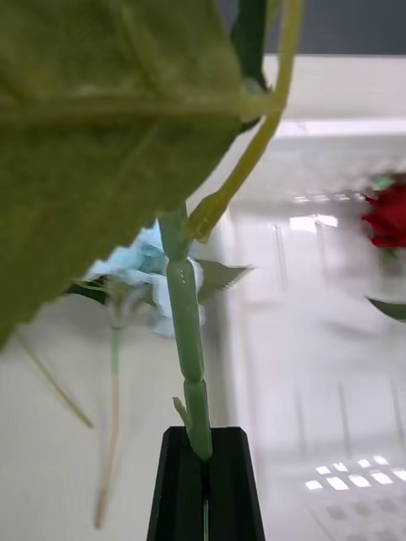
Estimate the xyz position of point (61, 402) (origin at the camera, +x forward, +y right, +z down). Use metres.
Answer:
(0.332, -0.138, 0.132)

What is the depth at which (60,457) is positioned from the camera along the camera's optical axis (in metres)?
0.325

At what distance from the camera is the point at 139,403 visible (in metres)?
0.338

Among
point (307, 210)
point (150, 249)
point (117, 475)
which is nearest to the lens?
point (150, 249)

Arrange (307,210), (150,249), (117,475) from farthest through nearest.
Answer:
(307,210) > (117,475) > (150,249)

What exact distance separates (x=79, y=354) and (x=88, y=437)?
0.270 feet

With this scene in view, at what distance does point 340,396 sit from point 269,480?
112 millimetres

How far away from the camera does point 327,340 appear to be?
356mm

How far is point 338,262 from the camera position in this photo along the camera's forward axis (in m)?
0.370

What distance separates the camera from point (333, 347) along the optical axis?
35.5 cm

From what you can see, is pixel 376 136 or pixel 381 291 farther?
pixel 381 291

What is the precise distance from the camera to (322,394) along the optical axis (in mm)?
347

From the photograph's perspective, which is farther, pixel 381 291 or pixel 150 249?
pixel 381 291

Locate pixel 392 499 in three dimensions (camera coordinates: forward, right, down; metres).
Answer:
(0.331, 0.195, 0.229)

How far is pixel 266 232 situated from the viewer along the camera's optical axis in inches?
14.57

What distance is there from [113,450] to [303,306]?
245mm

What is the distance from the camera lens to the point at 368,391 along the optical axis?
0.351m

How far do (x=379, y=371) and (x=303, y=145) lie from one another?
25.0cm

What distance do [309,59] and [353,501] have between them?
1.648ft

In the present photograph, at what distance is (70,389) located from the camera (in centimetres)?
33.5

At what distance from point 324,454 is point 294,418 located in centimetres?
4.7

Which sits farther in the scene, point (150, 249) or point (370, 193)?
point (370, 193)

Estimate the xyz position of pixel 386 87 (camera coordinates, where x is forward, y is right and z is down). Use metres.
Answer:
(0.413, 0.236, -0.232)
